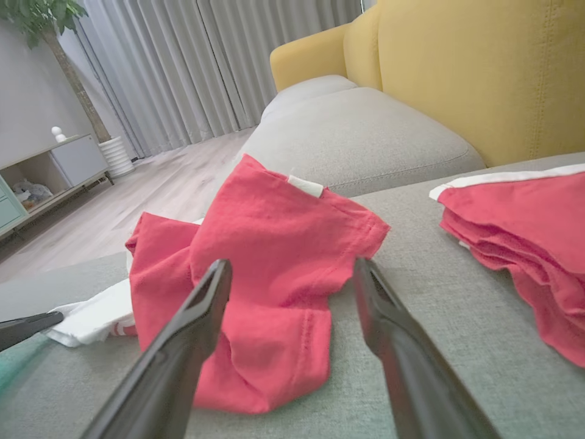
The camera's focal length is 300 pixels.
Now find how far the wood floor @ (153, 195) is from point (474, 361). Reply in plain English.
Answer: Best guess: 7.4 feet.
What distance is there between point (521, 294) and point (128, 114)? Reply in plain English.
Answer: Straight line: 13.9 feet.
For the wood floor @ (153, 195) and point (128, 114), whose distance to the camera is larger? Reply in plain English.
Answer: The more distant is point (128, 114).
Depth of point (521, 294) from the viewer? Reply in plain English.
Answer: The camera is 0.5 feet from point (521, 294).
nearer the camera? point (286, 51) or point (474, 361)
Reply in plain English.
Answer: Point (474, 361).
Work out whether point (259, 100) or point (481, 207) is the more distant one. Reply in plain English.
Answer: Point (259, 100), it's more distant.
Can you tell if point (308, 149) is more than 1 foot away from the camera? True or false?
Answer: True
